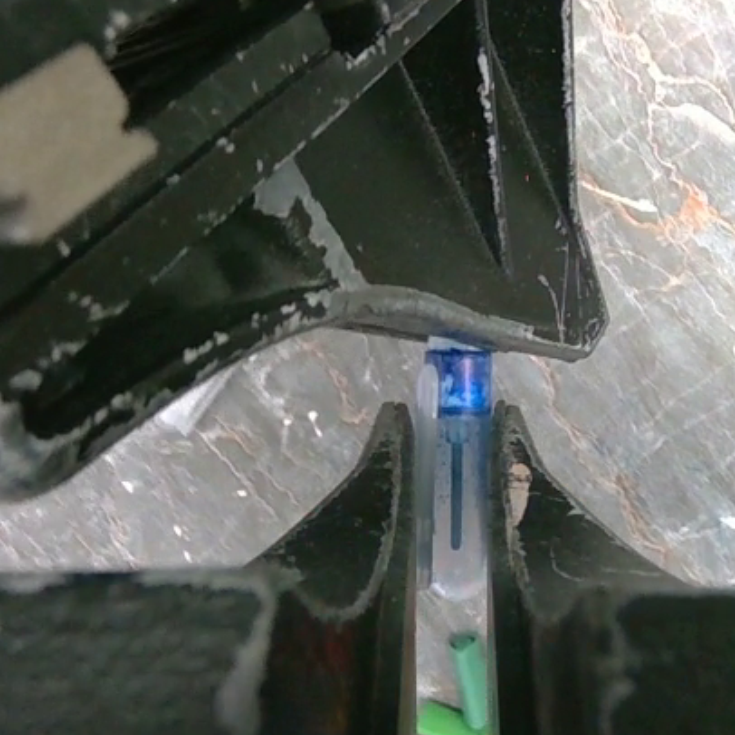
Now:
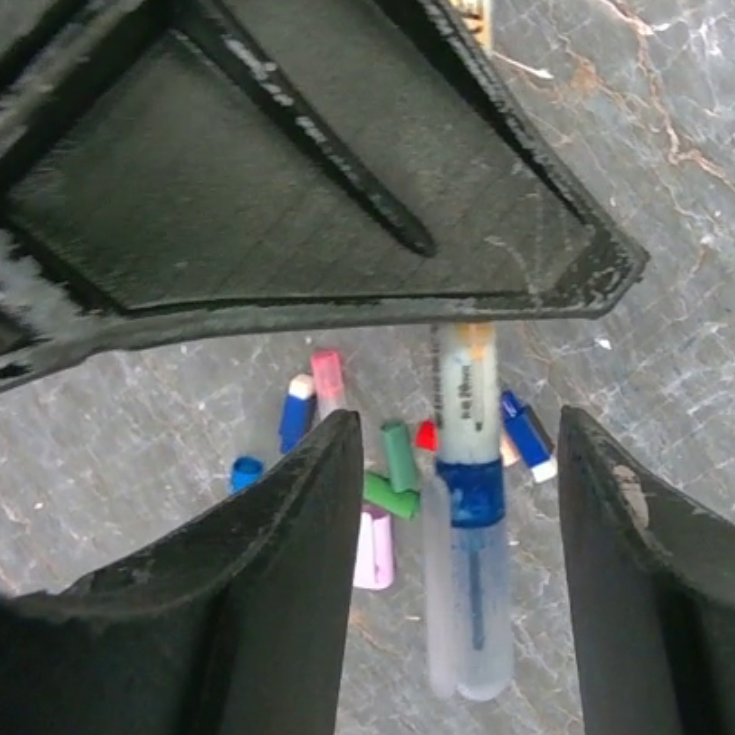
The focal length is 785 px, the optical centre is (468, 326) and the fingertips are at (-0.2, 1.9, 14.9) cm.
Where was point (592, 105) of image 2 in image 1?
[706, 240]
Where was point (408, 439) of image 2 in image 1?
[482, 659]
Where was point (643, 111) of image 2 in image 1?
out of view
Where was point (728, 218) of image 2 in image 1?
out of view
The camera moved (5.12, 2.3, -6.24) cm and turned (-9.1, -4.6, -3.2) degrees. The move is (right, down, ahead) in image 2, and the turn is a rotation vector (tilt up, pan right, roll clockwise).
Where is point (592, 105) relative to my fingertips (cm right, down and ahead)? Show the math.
Match in image 1: (706, 240)
Lens distortion: small
With the camera's turn undone = (706, 240) rotated by (9.1, 4.6, 3.2) degrees = (794, 122)
Disparity in x = 794 − 592 = 202 px
Pixels from centre = 794 − 468 = 326 px
Depth = (focal length × move right − pixels from centre × move ahead) / disparity = (785 × 5.12 − 326 × (-6.24)) / 202 = (4019.2 − (-2034.24)) / 202 = 6053.44 / 202 = 30.0 cm
Right of the camera = (x − centre x) × depth / focal length = (592 − 468) × 30.0 / 785 = 4.7 cm
Down from the camera = (y − centre y) × depth / focal length = (105 − 326) × 30.0 / 785 = -8.4 cm
Offset = (right, down, depth) − fingertips = (4.7, -8.4, 30.0) − (-0.2, 1.9, 14.9) = (4.9, -10.3, 15.1) cm
Would closing now pinch that exact spot? no
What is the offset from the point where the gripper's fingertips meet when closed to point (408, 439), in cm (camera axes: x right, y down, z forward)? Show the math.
Match in image 1: (482, 659)
Lens distortion: small
With the camera's turn undone = (482, 659) rotated by (9.1, 4.6, 3.2) degrees = (529, 523)
Disparity in x = 529 − 408 = 121 px
Pixels from centre = 529 − 468 = 61 px
Depth = (focal length × move right − pixels from centre × move ahead) / disparity = (785 × 5.12 − 61 × (-6.24)) / 121 = (4019.2 − (-380.64)) / 121 = 4399.84 / 121 = 36.4 cm
Right of the camera = (x − centre x) × depth / focal length = (408 − 468) × 36.4 / 785 = -2.8 cm
Down from the camera = (y − centre y) × depth / focal length = (439 − 326) × 36.4 / 785 = 5.2 cm
Offset = (right, down, depth) − fingertips = (-2.8, 5.2, 36.4) − (-0.2, 1.9, 14.9) = (-2.6, 3.3, 21.5) cm
Would closing now pinch that exact spot? no
